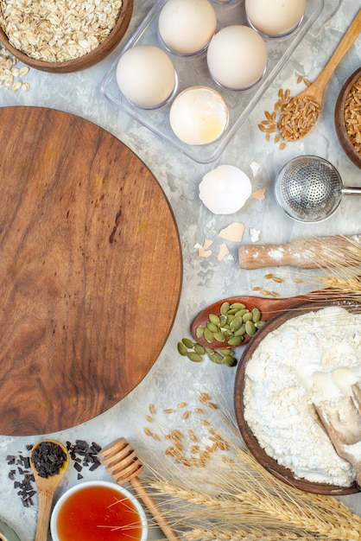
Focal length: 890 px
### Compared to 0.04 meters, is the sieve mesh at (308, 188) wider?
Yes.

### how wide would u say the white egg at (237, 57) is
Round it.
Approx. 0.04 meters.

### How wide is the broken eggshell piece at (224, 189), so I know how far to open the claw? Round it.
Approx. 0.04 meters.

